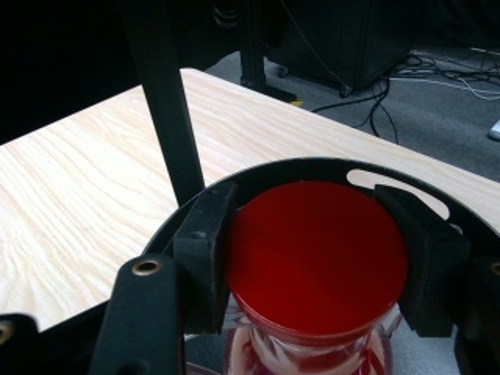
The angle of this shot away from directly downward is 48 degrees.
